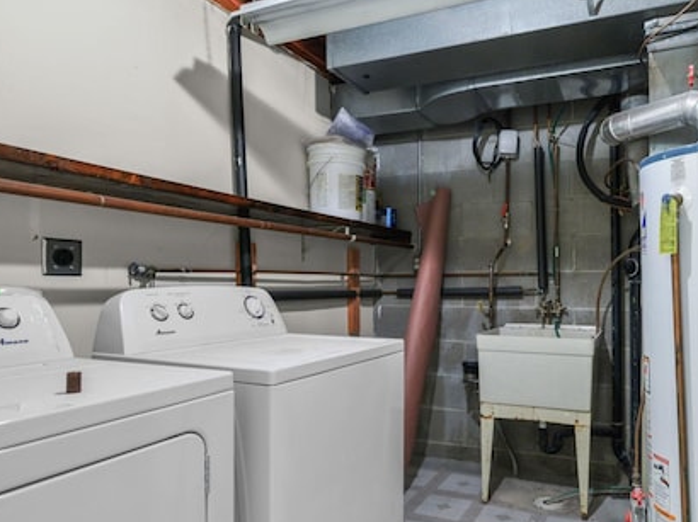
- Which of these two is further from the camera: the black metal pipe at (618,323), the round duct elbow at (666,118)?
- The black metal pipe.
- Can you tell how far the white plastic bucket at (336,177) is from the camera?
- Approx. 2.56 m.
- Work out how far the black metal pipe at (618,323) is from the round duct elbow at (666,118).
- Approx. 1.12 m.
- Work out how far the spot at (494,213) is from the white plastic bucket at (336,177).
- Approx. 0.86 m.
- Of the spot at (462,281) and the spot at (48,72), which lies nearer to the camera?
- The spot at (48,72).
